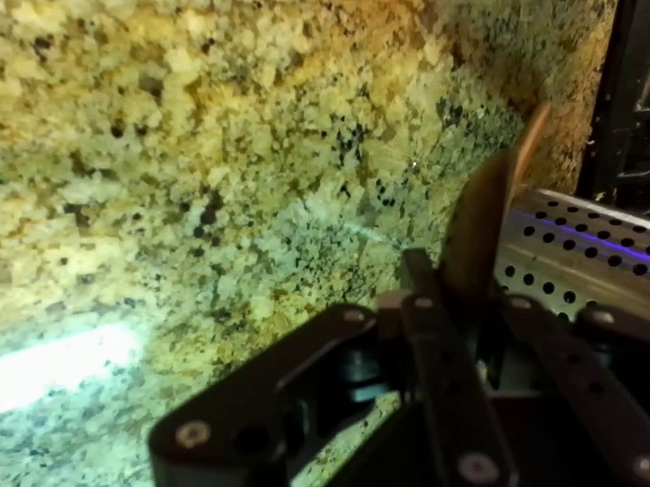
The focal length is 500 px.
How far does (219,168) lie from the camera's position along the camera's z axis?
0.22 meters

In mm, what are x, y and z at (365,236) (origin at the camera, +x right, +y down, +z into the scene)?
(24, -4, 291)

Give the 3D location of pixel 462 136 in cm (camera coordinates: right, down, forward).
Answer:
(8.8, -6.9, 31.4)

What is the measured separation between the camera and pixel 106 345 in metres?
0.22

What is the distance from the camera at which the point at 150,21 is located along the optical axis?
0.19 metres

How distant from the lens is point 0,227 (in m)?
0.18

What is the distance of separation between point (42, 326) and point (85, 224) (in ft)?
0.14

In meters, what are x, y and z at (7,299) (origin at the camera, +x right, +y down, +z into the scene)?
(-0.116, 0.021, 0.190)

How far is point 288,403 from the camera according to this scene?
9.1 cm

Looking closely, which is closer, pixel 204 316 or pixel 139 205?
pixel 139 205

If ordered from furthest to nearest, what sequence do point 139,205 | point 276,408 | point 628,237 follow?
point 628,237, point 139,205, point 276,408

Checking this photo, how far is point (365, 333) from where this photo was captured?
0.371ft

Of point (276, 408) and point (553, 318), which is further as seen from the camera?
point (553, 318)

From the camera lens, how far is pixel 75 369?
0.21m

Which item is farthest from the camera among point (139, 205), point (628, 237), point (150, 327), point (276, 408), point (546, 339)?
point (628, 237)

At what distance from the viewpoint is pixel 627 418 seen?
3.00 inches

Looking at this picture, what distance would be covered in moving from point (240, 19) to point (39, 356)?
0.517 ft

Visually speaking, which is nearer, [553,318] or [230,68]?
[553,318]

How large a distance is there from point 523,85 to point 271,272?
21.9 centimetres

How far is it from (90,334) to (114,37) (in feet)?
0.39

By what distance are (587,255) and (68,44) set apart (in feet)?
1.00

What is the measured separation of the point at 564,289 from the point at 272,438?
11.39 inches

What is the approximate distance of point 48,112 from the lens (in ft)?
0.59
